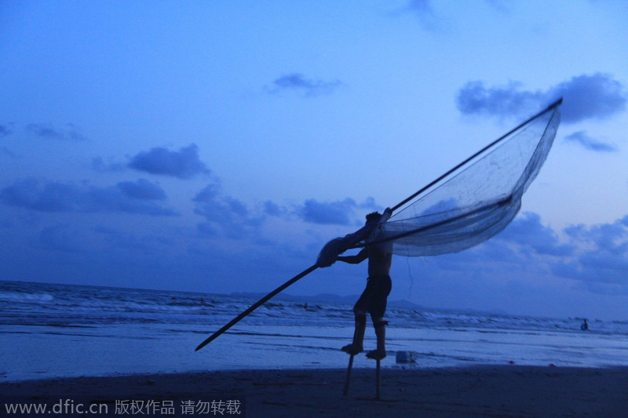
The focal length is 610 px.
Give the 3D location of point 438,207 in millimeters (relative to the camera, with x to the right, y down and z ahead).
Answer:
(1308, -17, 6398)

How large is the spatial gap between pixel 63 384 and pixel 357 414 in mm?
3766

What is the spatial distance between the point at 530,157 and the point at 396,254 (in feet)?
5.65

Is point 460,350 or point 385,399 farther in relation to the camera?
point 460,350

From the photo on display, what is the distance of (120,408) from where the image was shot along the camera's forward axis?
18.7ft

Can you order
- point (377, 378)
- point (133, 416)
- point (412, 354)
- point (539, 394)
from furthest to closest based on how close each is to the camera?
point (412, 354) > point (539, 394) > point (377, 378) > point (133, 416)

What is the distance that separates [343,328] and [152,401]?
1722 centimetres

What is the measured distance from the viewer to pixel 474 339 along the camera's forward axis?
21.2 meters

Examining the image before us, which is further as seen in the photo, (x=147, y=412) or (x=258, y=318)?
(x=258, y=318)

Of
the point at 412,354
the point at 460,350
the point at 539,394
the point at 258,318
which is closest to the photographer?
the point at 539,394

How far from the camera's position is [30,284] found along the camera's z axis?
210 ft

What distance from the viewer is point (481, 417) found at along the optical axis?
5.77 metres

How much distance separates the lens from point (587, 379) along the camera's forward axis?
10641mm

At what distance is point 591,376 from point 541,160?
7044 millimetres

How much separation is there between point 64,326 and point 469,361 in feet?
33.6

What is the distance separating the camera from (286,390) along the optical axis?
7258 mm

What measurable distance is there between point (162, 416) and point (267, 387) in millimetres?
2369

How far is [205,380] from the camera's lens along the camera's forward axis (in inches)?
316

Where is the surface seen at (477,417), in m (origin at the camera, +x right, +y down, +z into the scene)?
(1.55, 1.98, 5.77)

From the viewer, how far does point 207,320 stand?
2269 cm

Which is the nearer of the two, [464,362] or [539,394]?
[539,394]

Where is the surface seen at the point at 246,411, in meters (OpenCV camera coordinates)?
(-0.63, 1.88, 5.65)

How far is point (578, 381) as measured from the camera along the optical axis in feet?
33.2
